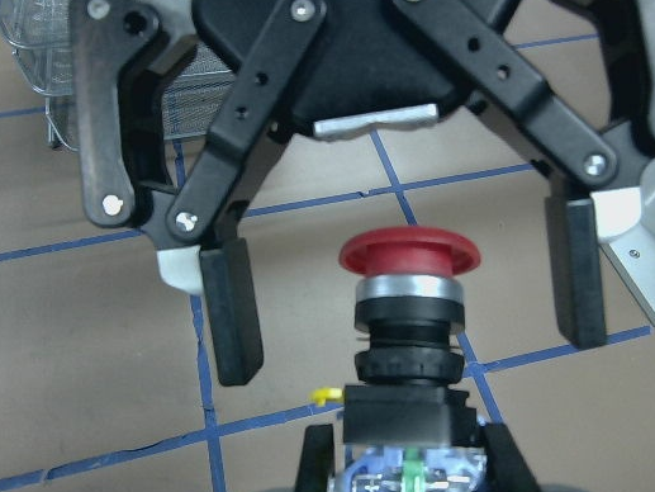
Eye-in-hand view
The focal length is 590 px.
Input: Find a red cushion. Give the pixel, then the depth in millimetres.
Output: I don't see a red cushion.
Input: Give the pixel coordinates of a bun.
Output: I can't see the bun here.
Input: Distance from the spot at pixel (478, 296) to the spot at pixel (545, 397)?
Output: My estimate is 117 millimetres.
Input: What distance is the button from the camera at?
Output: That's 142 millimetres.
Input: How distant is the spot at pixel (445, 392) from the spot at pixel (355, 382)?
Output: Looks like 397 millimetres.
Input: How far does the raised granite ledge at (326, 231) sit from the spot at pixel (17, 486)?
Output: I'd need a view that shows the raised granite ledge, and this one doesn't.
